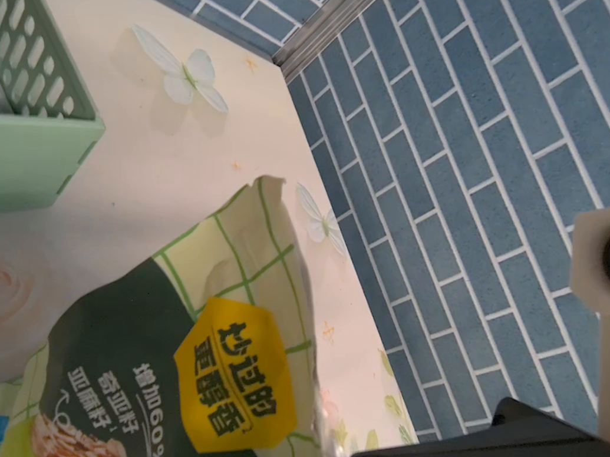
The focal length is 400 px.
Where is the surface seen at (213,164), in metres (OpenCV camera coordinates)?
(-0.098, -0.061, 0.435)

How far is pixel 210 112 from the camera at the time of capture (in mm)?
471

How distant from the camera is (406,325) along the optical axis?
0.589 m

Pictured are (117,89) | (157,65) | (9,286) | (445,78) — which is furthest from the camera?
(445,78)

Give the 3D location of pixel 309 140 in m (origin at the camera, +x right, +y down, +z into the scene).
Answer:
(0.007, -0.133, 0.684)

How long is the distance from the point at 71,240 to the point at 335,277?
32.1 cm

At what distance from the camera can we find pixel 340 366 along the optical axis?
0.455 meters

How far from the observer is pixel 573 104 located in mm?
470

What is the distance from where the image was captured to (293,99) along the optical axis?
700mm

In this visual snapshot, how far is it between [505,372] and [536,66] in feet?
1.187

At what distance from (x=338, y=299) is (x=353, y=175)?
209mm

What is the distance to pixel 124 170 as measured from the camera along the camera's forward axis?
1.135 ft

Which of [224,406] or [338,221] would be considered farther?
[338,221]

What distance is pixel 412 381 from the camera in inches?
22.96

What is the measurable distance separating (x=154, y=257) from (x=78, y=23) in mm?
334

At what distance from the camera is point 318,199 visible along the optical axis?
57.8 cm

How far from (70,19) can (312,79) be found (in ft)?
1.242

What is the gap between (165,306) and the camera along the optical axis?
13.2 centimetres

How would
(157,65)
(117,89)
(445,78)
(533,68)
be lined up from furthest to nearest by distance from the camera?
(445,78) > (533,68) > (157,65) > (117,89)

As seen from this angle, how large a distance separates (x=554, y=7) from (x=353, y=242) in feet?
1.211

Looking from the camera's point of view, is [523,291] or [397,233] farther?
[397,233]

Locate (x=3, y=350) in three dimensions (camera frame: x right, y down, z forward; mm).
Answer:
(-174, 67, 226)

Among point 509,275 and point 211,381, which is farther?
point 509,275
